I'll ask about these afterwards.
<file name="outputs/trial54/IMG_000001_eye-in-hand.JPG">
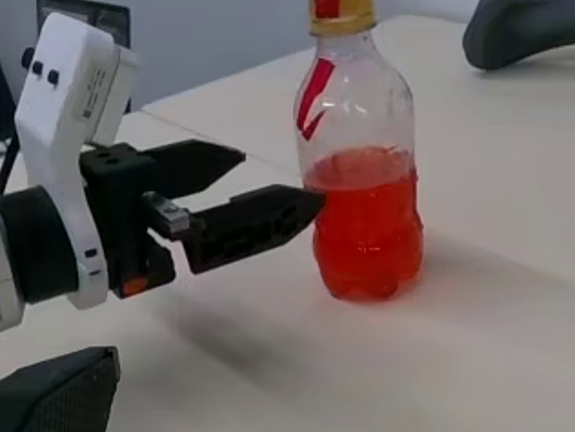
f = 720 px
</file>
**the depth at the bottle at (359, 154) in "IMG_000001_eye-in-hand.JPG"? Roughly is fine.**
14 inches

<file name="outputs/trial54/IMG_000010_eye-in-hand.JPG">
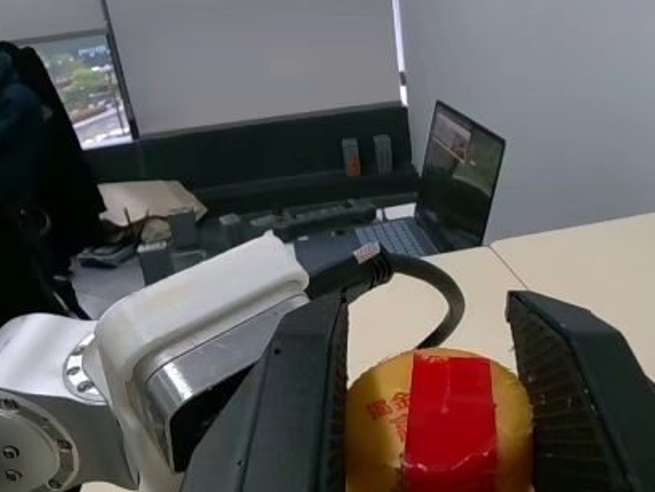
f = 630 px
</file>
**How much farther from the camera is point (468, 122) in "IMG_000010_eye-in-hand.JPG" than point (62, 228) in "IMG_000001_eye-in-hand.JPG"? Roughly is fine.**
24 inches

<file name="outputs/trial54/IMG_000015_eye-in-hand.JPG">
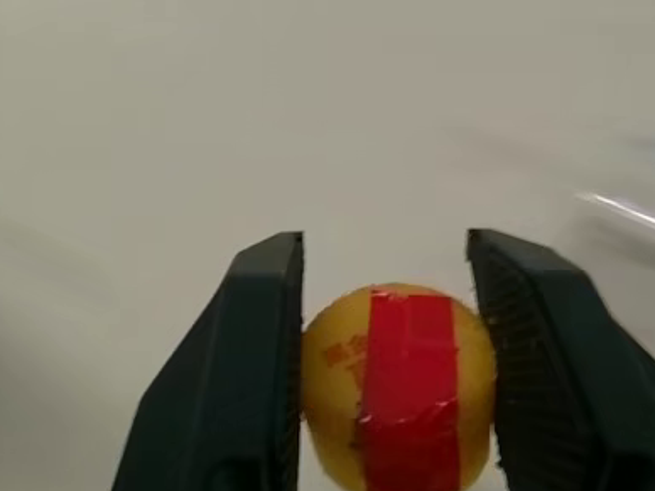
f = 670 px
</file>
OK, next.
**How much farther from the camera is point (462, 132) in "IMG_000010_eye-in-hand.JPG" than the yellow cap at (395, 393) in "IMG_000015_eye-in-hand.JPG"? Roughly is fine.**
34 inches

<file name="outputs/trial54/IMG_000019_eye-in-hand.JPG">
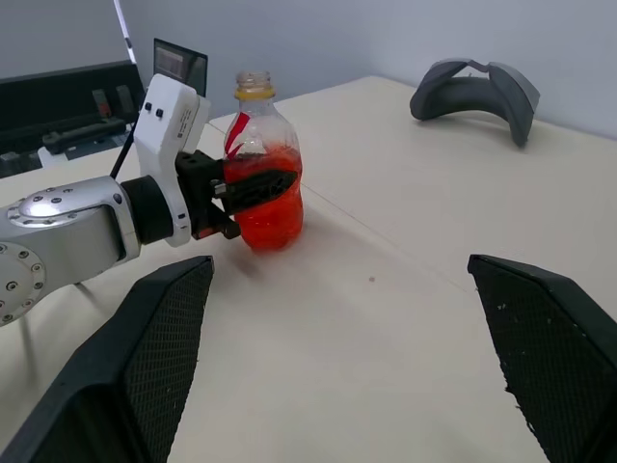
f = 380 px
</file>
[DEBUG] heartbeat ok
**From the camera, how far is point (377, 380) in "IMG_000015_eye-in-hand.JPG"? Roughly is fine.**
3 inches

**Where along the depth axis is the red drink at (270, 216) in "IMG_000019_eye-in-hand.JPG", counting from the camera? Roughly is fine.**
13 inches

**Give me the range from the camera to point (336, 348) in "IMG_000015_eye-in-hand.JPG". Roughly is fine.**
3 inches

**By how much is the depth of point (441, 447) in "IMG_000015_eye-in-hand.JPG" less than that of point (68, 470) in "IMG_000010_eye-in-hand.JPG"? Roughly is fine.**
6 inches

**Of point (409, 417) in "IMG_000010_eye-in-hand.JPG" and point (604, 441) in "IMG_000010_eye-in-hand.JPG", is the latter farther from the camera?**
No

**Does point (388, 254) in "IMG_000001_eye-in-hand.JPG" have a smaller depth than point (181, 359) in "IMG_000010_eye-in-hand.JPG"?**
No

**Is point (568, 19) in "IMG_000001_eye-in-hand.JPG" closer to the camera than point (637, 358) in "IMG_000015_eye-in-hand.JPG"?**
No

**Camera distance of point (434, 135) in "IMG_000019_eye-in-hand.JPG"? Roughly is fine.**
22 inches

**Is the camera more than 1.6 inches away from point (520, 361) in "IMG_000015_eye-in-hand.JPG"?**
Yes

